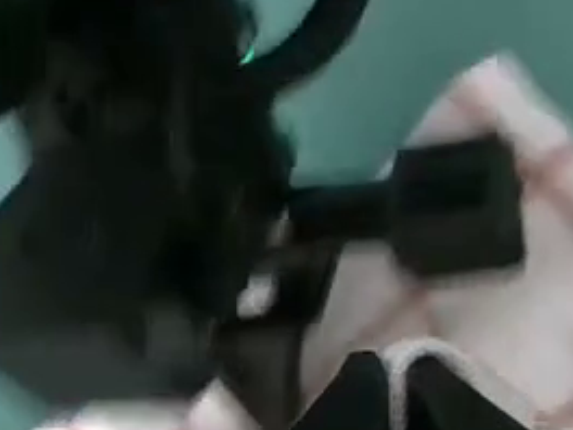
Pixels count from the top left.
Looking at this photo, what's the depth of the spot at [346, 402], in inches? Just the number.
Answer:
3.4
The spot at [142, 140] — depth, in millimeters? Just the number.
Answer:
158
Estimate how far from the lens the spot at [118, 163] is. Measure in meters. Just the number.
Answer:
0.155
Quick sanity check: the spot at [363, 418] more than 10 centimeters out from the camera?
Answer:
nope
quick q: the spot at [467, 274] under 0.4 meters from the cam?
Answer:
yep
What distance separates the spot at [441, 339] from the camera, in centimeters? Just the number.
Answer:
22.8
